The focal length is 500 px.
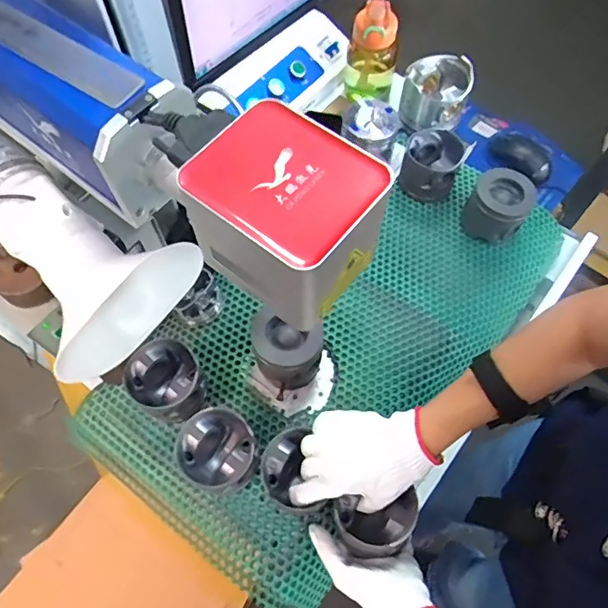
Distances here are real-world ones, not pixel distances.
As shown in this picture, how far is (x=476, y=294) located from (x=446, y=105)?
0.351 meters

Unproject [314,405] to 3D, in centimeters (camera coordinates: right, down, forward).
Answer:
(1.4, 13.8, 68.0)

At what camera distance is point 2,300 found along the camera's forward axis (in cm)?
58.1

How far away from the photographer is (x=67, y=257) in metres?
0.500

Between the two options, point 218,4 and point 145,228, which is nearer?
point 218,4

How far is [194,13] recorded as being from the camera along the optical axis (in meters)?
0.553

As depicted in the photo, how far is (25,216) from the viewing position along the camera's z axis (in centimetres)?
50.6

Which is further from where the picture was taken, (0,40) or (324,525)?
(324,525)

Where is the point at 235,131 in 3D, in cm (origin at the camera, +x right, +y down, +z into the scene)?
(-4.8, -12.2, 35.5)

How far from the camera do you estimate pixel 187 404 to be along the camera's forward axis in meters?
0.622

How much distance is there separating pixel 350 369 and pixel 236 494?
0.720ft

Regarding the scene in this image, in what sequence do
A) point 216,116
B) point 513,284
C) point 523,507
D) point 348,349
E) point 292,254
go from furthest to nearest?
point 513,284
point 348,349
point 523,507
point 216,116
point 292,254

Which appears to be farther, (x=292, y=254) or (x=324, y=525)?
(x=324, y=525)

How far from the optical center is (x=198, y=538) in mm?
616

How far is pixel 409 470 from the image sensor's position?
1.631 feet

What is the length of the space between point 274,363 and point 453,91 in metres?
0.598

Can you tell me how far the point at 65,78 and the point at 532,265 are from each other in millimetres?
716

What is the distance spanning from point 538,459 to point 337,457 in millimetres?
205

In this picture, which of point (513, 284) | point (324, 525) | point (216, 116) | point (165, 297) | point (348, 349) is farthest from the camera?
point (513, 284)

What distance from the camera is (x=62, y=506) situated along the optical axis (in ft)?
4.372

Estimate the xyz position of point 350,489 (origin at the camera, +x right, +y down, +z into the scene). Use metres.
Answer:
(0.049, 0.192, 0.521)

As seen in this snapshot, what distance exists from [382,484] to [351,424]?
0.069 meters

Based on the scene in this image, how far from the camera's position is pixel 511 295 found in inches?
31.33
